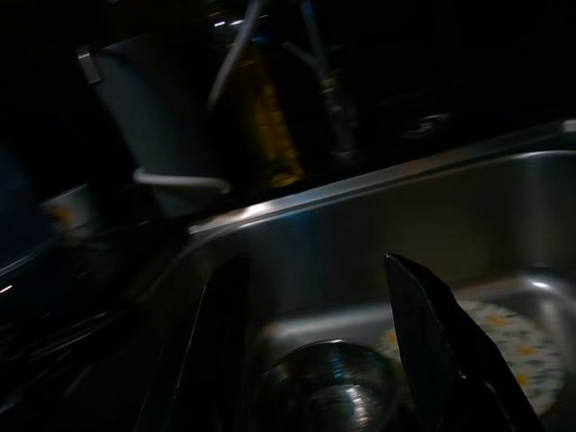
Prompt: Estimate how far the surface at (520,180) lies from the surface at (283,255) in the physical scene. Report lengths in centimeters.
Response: 30.0 cm

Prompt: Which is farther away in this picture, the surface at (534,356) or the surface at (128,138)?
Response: the surface at (128,138)

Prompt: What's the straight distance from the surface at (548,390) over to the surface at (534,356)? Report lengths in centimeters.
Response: 4.1 cm

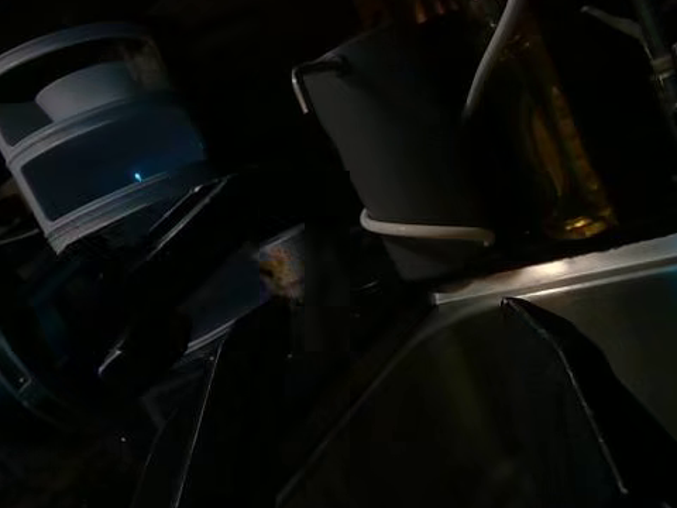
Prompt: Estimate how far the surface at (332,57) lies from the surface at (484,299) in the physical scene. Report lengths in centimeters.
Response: 25.4 cm

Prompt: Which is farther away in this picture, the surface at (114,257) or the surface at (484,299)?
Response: the surface at (484,299)

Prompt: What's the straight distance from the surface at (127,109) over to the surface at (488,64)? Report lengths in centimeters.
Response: 45.8 cm

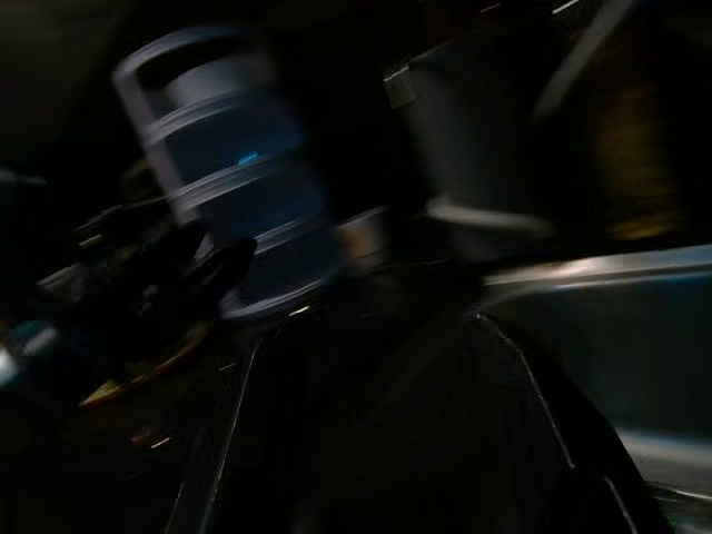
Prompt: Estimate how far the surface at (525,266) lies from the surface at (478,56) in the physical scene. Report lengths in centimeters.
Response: 22.2 cm

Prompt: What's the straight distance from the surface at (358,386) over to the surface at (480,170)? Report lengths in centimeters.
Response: 25.8 cm

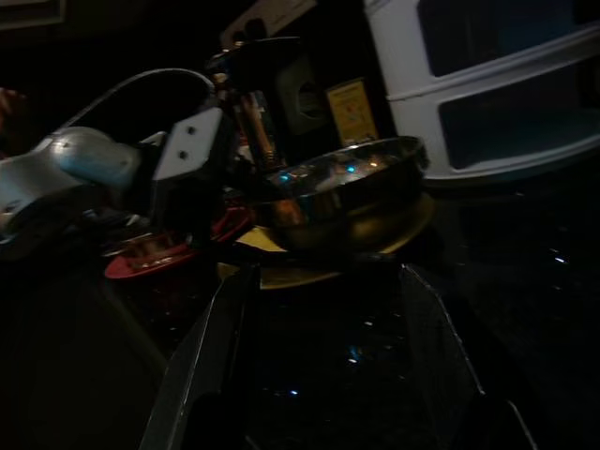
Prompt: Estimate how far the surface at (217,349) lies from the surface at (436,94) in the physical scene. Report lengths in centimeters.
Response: 38.5 cm

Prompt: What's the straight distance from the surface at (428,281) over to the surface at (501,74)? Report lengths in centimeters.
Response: 34.1 cm

